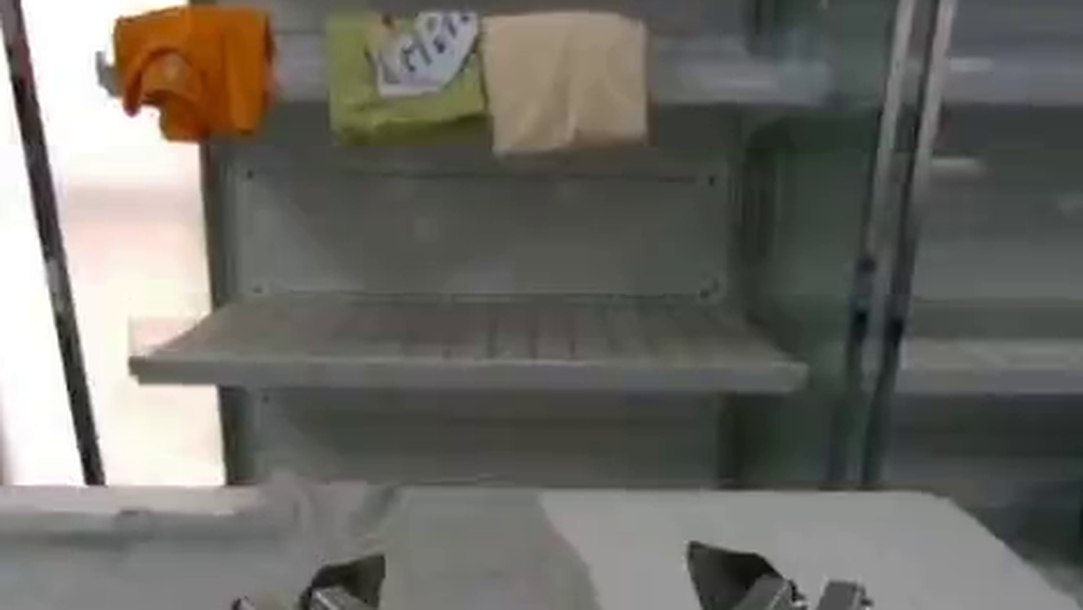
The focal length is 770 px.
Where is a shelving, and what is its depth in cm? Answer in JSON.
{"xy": [287, 340], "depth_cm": 109.7}
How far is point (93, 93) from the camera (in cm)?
146.7
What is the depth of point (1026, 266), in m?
1.323
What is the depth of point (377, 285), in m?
1.356
